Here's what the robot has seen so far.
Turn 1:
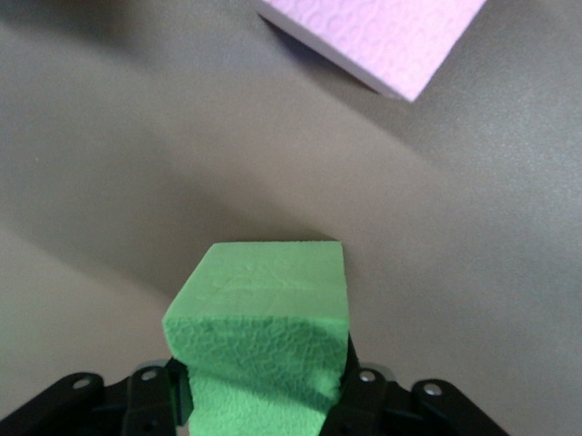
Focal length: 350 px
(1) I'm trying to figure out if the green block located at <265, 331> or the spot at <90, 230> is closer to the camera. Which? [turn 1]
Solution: The green block located at <265, 331>.
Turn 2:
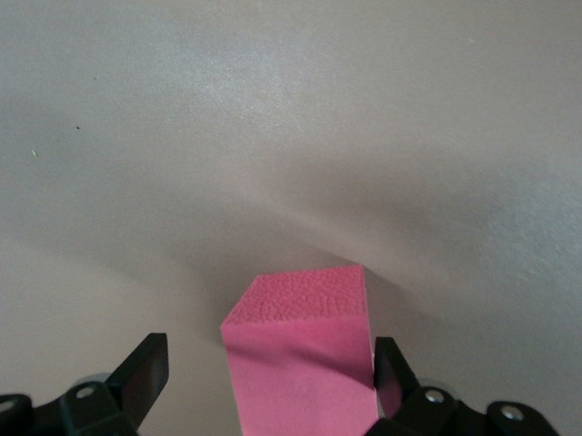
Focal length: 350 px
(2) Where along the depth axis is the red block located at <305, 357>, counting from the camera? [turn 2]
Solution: 141 millimetres.
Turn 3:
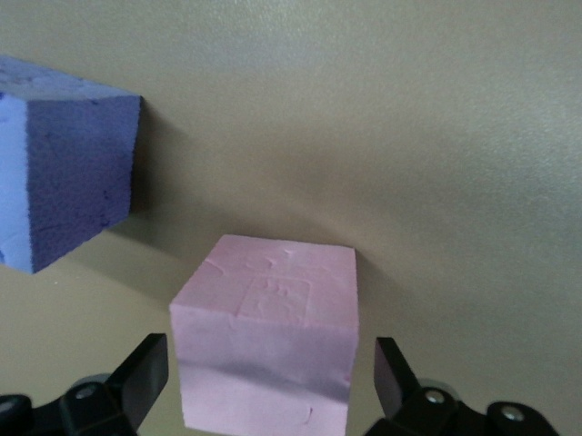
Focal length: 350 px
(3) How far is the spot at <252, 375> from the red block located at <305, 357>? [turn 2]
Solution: 24 millimetres.
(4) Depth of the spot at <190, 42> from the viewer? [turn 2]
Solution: 177 millimetres.
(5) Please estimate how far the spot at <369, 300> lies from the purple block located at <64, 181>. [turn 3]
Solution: 139 millimetres.
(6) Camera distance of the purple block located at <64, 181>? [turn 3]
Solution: 122 millimetres.
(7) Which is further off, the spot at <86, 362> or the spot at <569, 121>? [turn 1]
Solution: The spot at <86, 362>.
